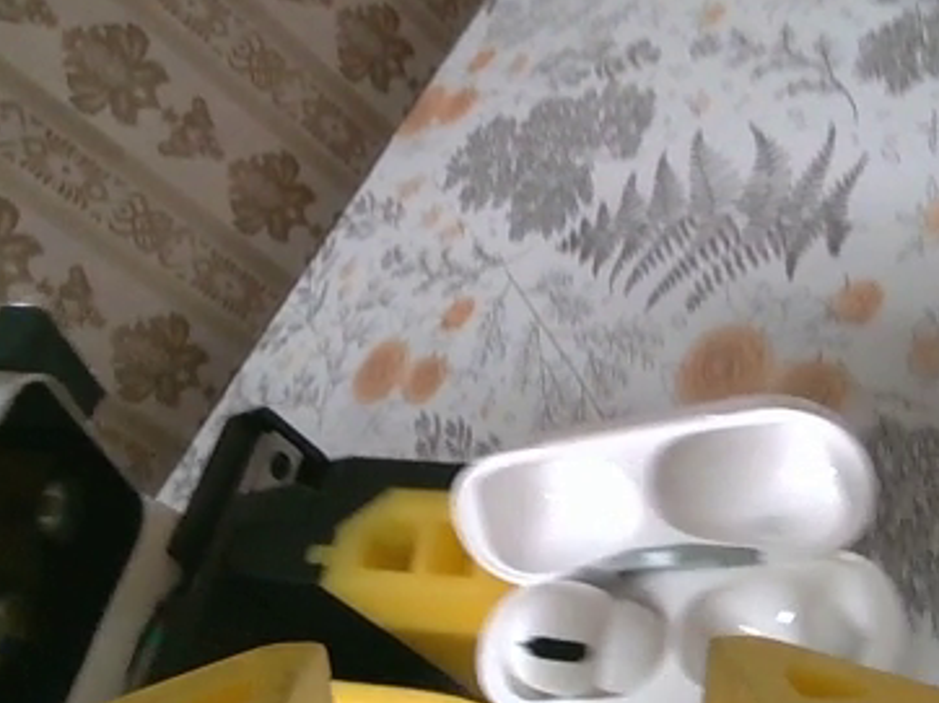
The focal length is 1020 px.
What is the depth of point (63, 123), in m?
0.648
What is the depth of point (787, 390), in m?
0.370
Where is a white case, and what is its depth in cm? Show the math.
Position in the image: (753, 494)
Edge pixels: (490, 619), (850, 544)
Size in pixels = √((850 − 490)² + (619 − 544)²) = 368 px
Actual size ≈ 4.9 cm
Distance from the camera = focal length × actual size / size in pixels = 1020 × 4.9 / 368 = 13.6 cm
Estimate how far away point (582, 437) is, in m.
0.143
